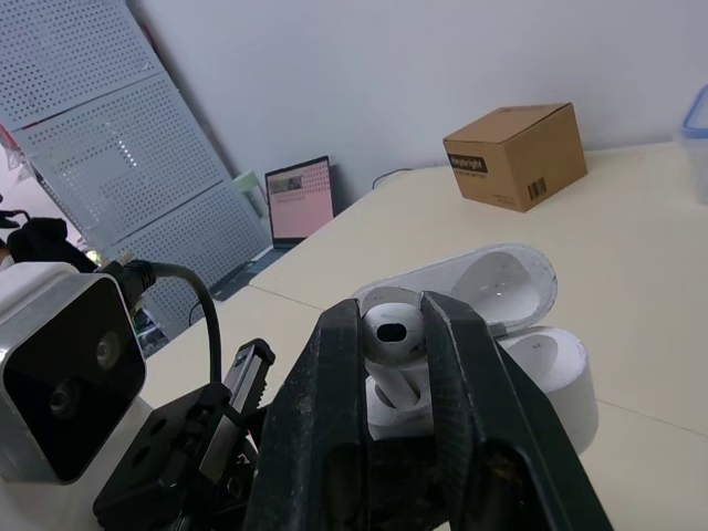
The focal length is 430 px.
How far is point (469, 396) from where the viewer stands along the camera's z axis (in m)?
0.063

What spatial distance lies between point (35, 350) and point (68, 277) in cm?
3.2

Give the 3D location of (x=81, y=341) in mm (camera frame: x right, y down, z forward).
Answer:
(-71, 19, 109)

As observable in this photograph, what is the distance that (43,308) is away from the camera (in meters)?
0.103

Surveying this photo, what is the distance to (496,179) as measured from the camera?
584 millimetres

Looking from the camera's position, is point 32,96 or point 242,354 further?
point 32,96

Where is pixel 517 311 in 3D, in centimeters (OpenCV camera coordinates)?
(3.9, 1.1, 10.5)

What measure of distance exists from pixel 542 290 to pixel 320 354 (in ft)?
0.195

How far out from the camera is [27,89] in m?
1.142

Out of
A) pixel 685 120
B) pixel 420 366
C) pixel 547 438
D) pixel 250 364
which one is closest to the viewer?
pixel 547 438

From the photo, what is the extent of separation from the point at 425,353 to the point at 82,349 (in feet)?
0.284

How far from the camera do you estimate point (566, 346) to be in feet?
0.313

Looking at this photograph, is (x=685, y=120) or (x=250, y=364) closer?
(x=250, y=364)

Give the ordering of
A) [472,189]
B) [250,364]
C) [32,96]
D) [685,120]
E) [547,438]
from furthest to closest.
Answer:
[32,96] → [472,189] → [685,120] → [250,364] → [547,438]

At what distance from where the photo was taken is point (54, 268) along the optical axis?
0.119 meters

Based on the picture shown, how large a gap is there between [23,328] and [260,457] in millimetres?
72

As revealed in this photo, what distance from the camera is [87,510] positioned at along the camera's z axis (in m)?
0.114

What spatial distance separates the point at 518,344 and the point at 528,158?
1.633 feet

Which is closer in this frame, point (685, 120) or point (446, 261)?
point (446, 261)

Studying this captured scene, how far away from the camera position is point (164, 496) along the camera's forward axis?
0.109m

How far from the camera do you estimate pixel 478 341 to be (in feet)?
0.241

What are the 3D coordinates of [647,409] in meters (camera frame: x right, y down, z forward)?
(0.186, 0.093, 0.274)

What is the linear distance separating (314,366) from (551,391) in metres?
0.053
